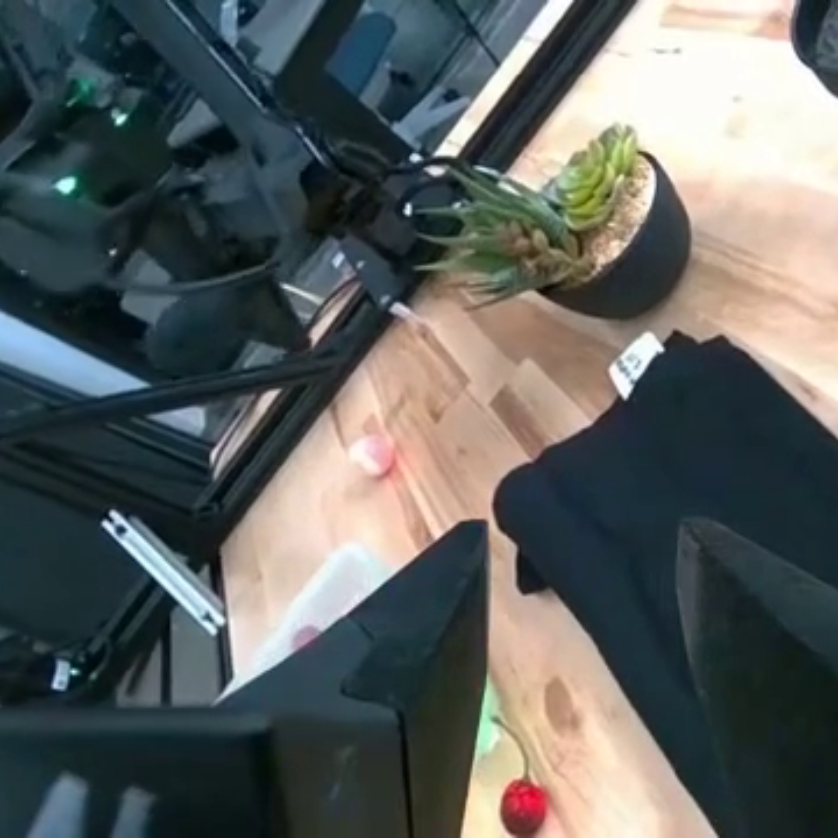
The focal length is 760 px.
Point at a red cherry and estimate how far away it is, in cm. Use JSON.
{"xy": [524, 799], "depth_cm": 34.4}
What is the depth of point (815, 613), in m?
0.074
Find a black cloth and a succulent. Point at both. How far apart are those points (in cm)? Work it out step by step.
Black cloth: pixel (706, 450), depth ~ 36.8 cm
Succulent: pixel (587, 185), depth ~ 43.0 cm
Gap across the image ~ 15.7 cm
Depth gap = 43.0 - 36.8 = 6.2 cm
Distance = sqrt(gap across the image**2 + depth gap**2) = sqrt(15.7**2 + 6.2**2) = 16.9 cm
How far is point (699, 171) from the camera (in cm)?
49.0
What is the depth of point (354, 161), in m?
0.653
